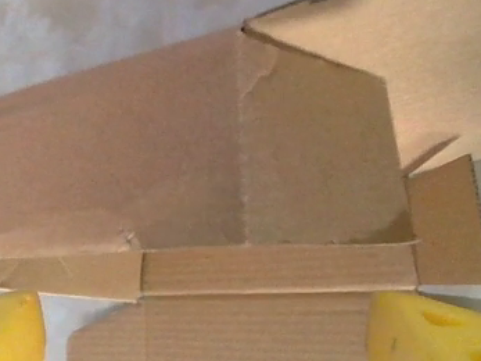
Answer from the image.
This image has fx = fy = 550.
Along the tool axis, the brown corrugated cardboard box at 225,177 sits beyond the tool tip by 1 in.
